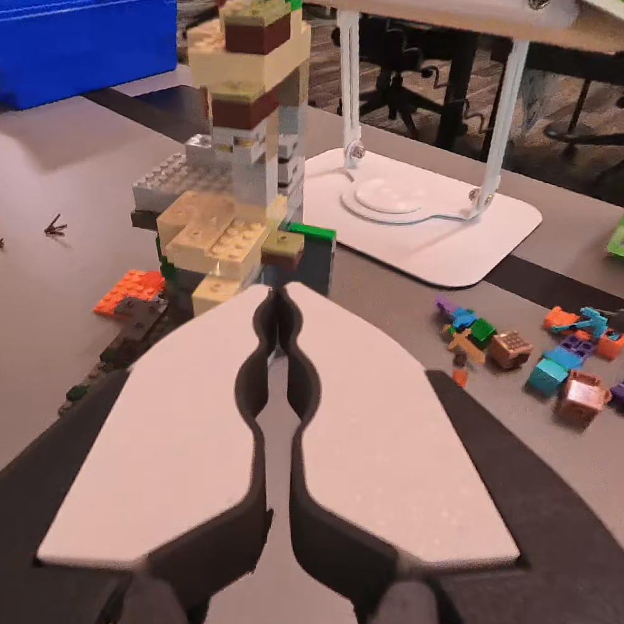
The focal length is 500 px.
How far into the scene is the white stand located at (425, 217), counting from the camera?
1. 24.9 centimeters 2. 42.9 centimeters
2
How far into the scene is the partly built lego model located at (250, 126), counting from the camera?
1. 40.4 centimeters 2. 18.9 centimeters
2
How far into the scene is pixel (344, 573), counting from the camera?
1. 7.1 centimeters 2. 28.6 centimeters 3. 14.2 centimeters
1
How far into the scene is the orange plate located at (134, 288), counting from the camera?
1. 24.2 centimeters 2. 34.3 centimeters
2
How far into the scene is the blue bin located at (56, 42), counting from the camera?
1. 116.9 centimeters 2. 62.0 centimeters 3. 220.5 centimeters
2
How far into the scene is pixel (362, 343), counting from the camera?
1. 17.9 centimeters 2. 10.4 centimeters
2
